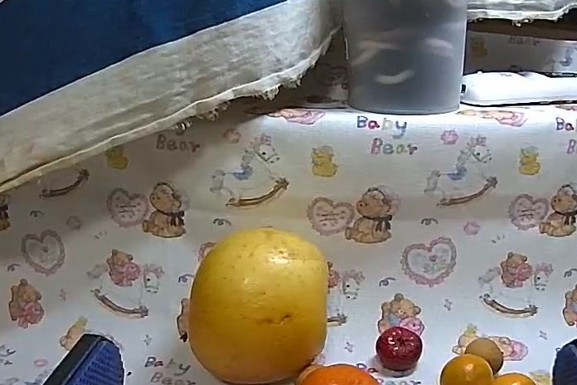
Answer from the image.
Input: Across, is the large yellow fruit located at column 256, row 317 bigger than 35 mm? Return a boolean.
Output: true
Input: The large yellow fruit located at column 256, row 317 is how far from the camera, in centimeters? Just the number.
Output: 24.3
